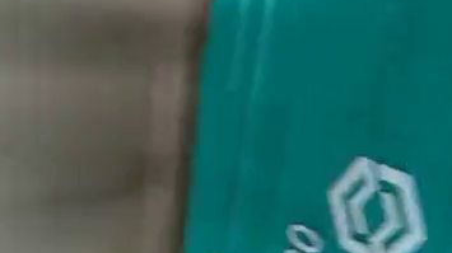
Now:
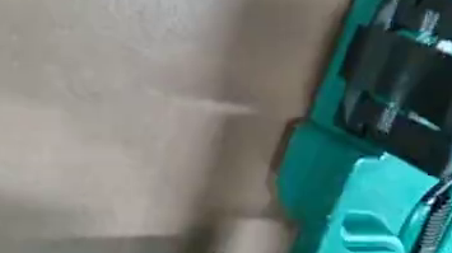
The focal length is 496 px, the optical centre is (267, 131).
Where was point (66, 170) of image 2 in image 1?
out of view
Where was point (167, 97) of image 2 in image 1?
out of view
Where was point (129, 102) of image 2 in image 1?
out of view
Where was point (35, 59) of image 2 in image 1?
out of view
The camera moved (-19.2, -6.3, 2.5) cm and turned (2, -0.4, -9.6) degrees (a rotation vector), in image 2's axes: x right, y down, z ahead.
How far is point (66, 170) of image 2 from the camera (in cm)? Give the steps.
Same point in image 1: out of view, so can't triangulate
Depth by eye: about 12.9 cm
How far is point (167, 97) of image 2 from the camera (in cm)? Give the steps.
Same point in image 1: out of view, so can't triangulate
Depth by eye: about 13.8 cm
